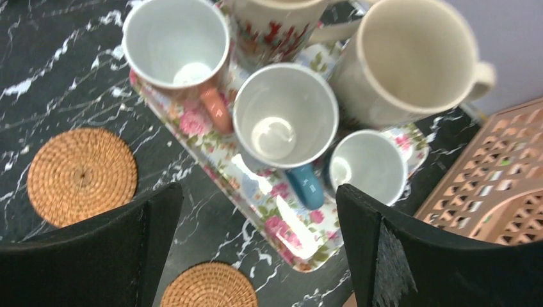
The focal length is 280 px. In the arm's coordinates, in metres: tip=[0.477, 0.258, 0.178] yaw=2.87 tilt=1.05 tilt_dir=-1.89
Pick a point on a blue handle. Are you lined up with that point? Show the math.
Blue handle: at (300, 176)
Where the gripper would land if it went straight down: (250, 198)
Offset right in the image: about 0.037 m
Offset up in the image: about 0.015 m
Image right, in the arm's axes = (cos(yaw), sin(yaw)) = (cos(2.87), sin(2.87)) = (-0.963, 0.268)
Image up, in the arm's axes = (-sin(yaw), cos(yaw)) = (-0.268, -0.963)
Move = offset right * image right + offset up * image up = 0.037 * (-0.963, 0.268) + 0.015 * (-0.268, -0.963) = (-0.040, -0.005) m
Goal = tip + move = (0.477, 0.258) + (-0.040, -0.005) = (0.437, 0.253) m
Distance to move = sqrt((-0.040)^2 + (-0.005)^2) = 0.040 m
Lined up (within 0.02 m)? 0.040 >= 0.02, so no
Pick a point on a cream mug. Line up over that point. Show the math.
Cream mug: at (410, 70)
Where the gripper would land if it went straight down: (250, 198)
Offset right in the image: about 0.136 m
Offset up in the image: about 0.105 m
Image right, in the arm's axes = (cos(yaw), sin(yaw)) = (cos(2.87), sin(2.87)) = (-0.963, 0.268)
Image up, in the arm's axes = (-sin(yaw), cos(yaw)) = (-0.268, -0.963)
Move = offset right * image right + offset up * image up = 0.136 * (-0.963, 0.268) + 0.105 * (-0.268, -0.963) = (-0.159, -0.065) m
Goal = tip + move = (0.477, 0.258) + (-0.159, -0.065) = (0.318, 0.193) m
Distance to move = sqrt((-0.159)^2 + (-0.065)^2) = 0.172 m
Lined up to begin with (within 0.02 m)? 0.172 >= 0.02, so no
